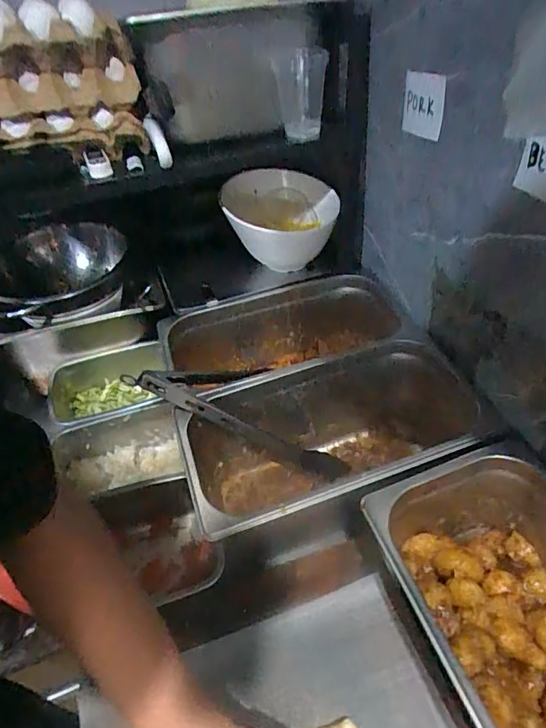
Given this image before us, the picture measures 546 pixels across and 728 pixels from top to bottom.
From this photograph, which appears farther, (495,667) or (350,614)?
(350,614)

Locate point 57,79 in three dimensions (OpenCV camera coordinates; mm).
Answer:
(-238, -314, 530)

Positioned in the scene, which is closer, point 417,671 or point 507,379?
point 417,671

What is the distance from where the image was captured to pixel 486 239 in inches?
17.73

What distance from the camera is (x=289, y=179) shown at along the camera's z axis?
753 millimetres

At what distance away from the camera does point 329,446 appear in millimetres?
655

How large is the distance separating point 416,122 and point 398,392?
30.4 cm

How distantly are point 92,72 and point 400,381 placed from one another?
0.50 meters

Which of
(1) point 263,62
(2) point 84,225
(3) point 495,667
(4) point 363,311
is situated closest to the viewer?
(3) point 495,667

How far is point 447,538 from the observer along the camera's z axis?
508 millimetres

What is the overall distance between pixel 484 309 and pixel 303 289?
29.5 cm

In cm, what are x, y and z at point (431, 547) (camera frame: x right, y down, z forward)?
(15.7, 18.2, 47.6)

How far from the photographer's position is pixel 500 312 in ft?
1.54

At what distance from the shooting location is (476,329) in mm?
505

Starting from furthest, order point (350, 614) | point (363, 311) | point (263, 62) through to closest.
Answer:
point (363, 311), point (263, 62), point (350, 614)

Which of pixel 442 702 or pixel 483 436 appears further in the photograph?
pixel 483 436

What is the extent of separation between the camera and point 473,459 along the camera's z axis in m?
0.46

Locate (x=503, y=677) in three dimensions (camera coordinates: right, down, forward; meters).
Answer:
(0.187, 0.255, 0.390)

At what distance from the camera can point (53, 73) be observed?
0.53 m

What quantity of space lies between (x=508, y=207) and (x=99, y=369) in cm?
58.5

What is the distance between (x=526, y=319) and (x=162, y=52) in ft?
1.71

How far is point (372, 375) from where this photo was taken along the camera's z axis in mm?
595

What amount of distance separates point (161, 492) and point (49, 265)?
473 millimetres
